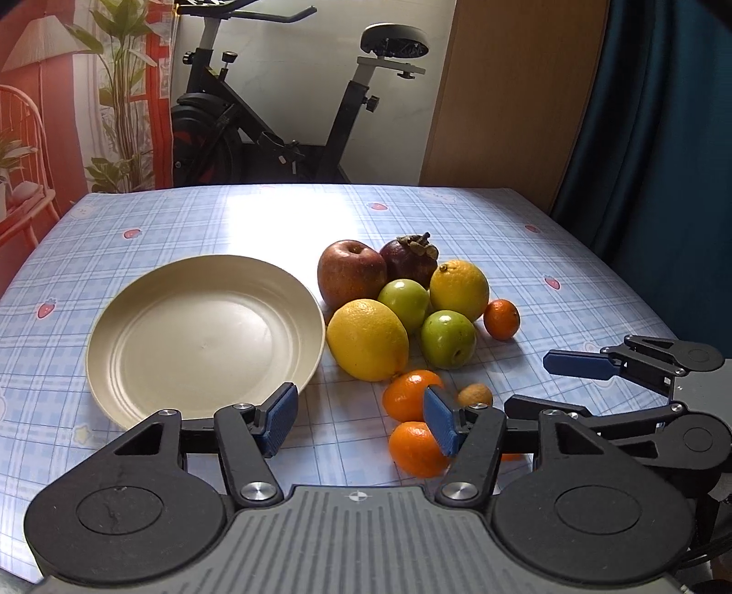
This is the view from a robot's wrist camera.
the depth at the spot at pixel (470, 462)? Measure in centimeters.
7.1 cm.

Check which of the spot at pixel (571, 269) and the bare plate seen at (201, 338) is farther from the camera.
The spot at pixel (571, 269).

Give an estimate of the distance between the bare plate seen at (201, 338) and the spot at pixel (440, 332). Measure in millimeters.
194 mm.

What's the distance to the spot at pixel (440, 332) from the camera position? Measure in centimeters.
26.3 cm.

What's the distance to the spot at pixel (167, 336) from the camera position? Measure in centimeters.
25.7 cm.

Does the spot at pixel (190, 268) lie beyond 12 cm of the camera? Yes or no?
Yes.

